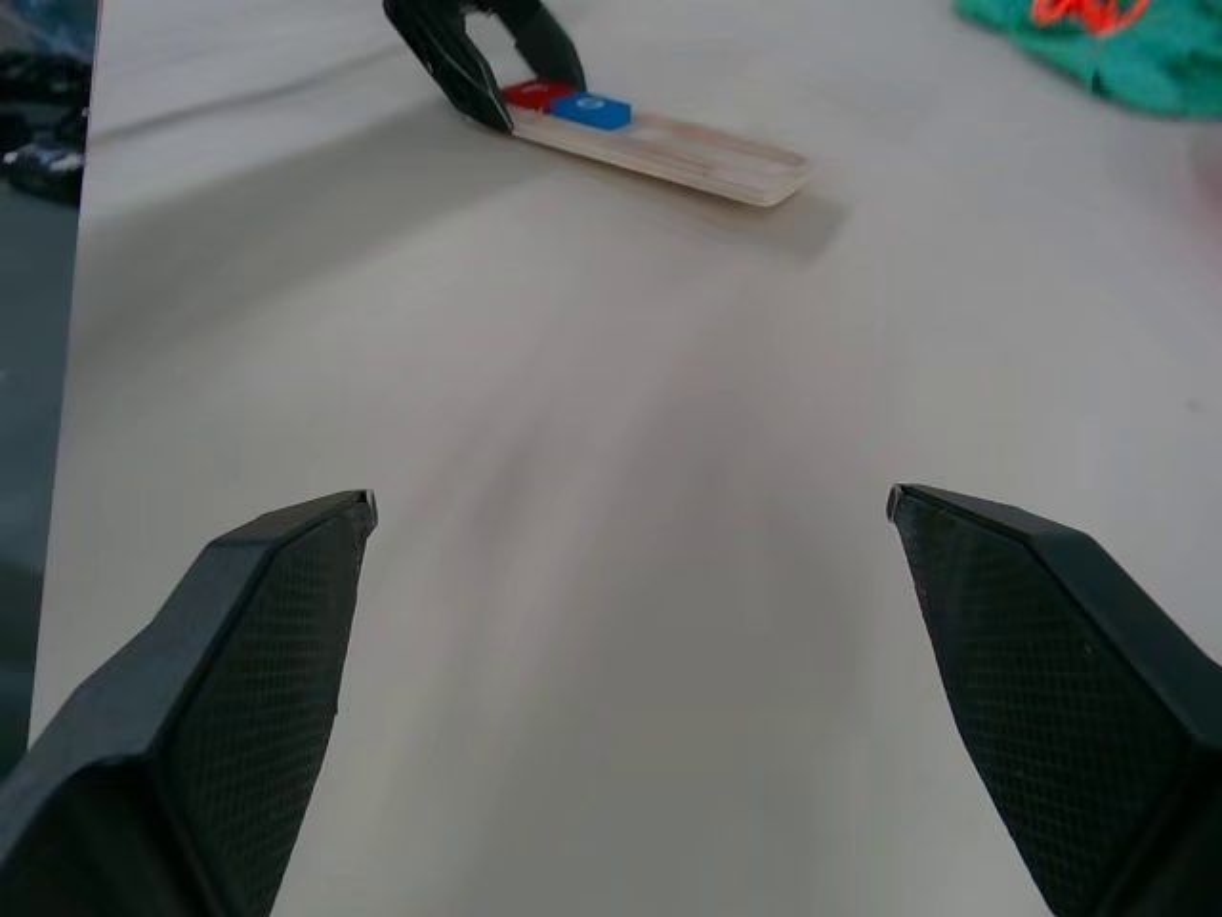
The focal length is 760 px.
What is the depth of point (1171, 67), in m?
0.475
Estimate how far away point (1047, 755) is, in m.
0.069
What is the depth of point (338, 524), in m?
0.090
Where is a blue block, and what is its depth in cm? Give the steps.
Location: (592, 109)
Opposite edges: (554, 101), (630, 120)
Apparent span = √((630 − 554)² + (120 − 101)²) = 78 px
True span ≈ 4.3 cm
Distance from the camera = focal length × true span ÷ apparent span = 760 × 4.3 ÷ 78 = 41.9 cm
